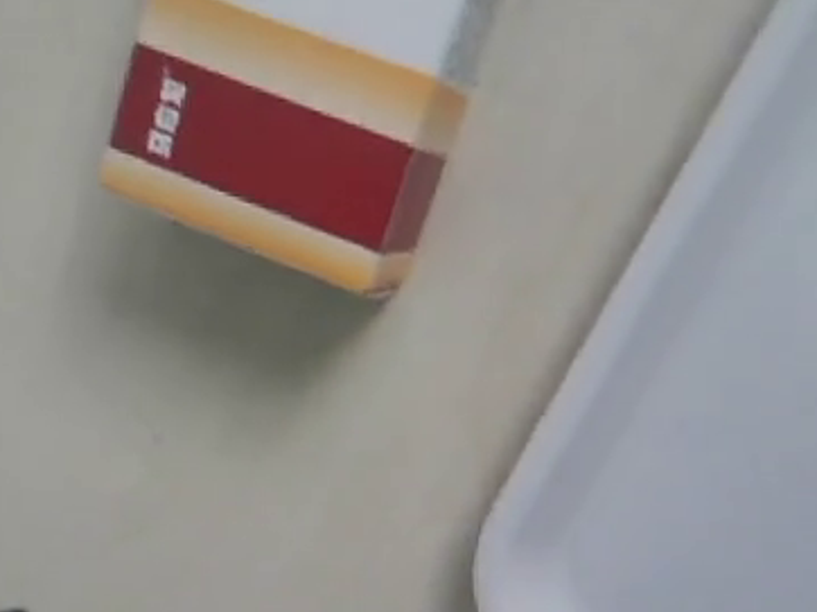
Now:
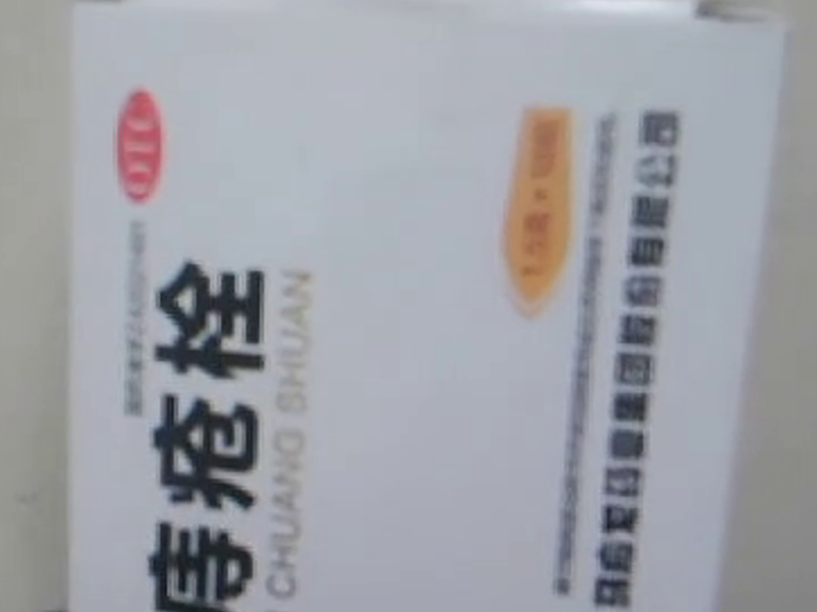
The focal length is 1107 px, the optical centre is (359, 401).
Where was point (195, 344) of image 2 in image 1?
out of view
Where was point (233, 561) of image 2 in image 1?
out of view
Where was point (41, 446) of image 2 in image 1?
out of view
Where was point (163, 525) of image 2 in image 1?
out of view
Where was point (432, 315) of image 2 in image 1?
out of view
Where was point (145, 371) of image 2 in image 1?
out of view
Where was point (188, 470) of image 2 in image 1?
out of view
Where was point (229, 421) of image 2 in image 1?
out of view
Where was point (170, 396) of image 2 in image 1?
out of view
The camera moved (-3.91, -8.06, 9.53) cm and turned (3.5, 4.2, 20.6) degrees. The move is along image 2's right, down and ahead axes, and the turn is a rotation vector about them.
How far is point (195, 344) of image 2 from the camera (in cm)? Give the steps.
Match in image 1: out of view, so can't triangulate
Depth ≈ 9.6 cm
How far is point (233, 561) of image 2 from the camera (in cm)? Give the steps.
Match in image 1: out of view, so can't triangulate
Depth ≈ 9.8 cm
